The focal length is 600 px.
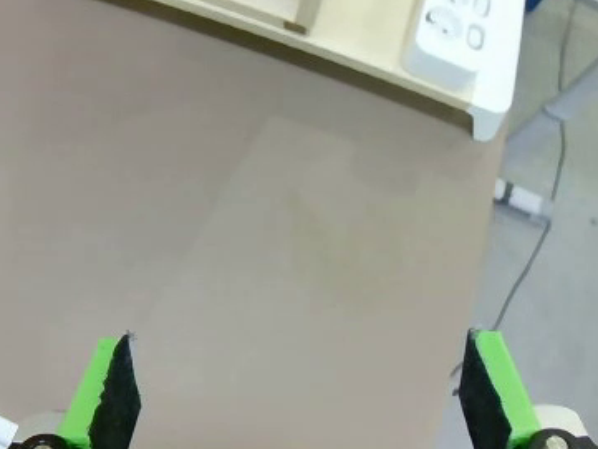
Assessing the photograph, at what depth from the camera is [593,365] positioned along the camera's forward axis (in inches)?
60.21

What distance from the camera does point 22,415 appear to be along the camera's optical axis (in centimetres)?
45.4

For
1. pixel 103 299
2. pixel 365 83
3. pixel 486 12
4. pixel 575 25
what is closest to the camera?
pixel 103 299

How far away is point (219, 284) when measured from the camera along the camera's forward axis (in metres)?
0.515

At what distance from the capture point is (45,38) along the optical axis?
0.548 meters

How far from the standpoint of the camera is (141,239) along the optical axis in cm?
51.3

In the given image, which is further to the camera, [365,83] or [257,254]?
[365,83]

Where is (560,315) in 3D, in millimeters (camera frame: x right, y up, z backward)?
(726, -261, -1548)

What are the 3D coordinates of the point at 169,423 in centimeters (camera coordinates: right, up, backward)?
(-10.7, -16.7, -47.5)

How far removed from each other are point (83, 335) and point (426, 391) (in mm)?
304

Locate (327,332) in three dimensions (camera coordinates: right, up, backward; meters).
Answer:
(0.025, -0.094, -0.519)

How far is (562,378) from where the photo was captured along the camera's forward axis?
1503 millimetres

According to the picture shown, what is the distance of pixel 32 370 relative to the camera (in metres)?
0.466

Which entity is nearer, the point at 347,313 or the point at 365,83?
the point at 347,313

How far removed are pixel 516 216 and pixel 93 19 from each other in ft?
4.387

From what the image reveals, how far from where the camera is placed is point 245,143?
1.818 feet

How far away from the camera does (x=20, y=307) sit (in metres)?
0.479

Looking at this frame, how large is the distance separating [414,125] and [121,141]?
287 mm

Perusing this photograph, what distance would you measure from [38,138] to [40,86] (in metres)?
0.055

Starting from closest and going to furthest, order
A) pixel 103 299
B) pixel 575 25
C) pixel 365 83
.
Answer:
1. pixel 103 299
2. pixel 365 83
3. pixel 575 25

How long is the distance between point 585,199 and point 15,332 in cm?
163.1

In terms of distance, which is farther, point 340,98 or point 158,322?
point 340,98

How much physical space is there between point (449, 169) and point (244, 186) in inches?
8.06
